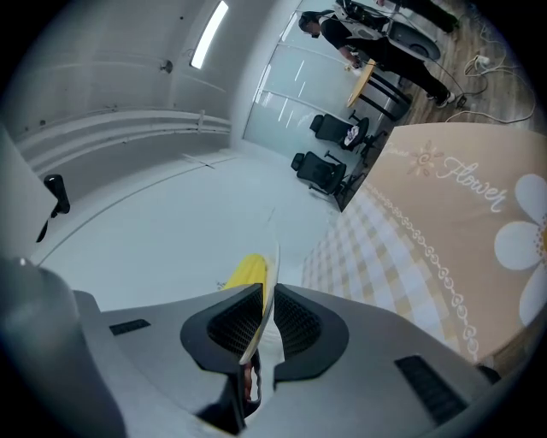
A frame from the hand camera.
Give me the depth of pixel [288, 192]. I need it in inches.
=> Somewhere near 68.8 inches.
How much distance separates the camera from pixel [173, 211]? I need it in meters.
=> Maybe 0.812 meters.
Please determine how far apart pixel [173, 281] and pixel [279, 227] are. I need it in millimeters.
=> Looks like 839 millimeters.
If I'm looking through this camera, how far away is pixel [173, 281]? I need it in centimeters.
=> 49.8 centimeters from the camera.
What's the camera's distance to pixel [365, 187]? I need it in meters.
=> Depth: 0.432 meters.
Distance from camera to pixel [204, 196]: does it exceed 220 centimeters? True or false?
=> False
